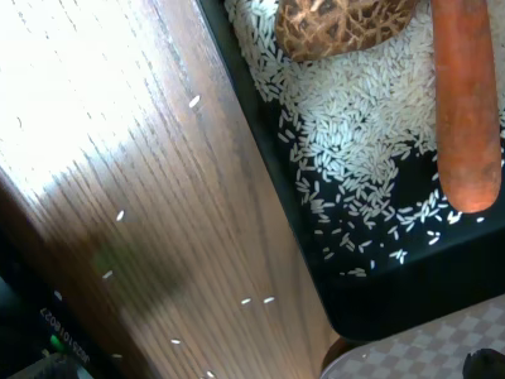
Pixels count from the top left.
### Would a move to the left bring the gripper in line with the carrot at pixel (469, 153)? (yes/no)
no

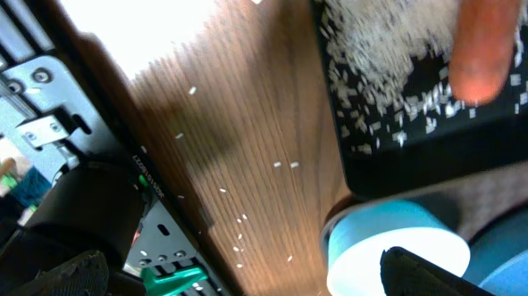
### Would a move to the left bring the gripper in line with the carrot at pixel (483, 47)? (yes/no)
no

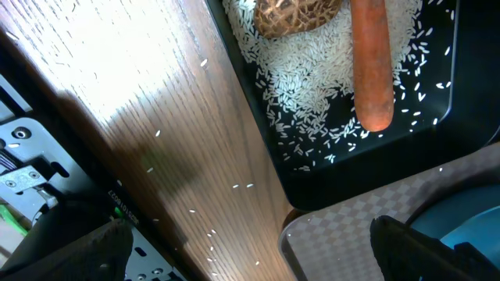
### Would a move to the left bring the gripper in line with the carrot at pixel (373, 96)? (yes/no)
no

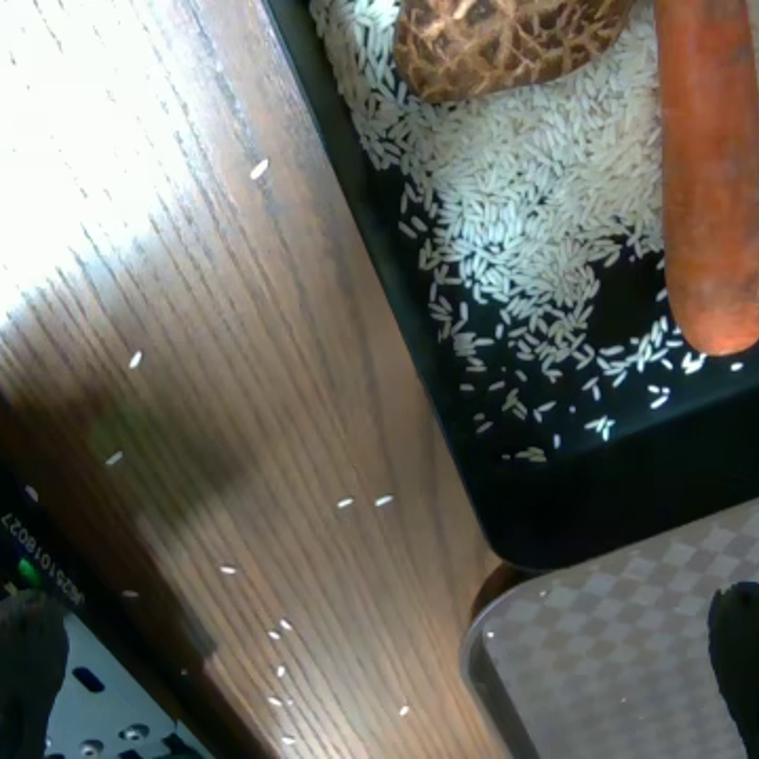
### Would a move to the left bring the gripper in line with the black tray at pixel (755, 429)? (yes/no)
no

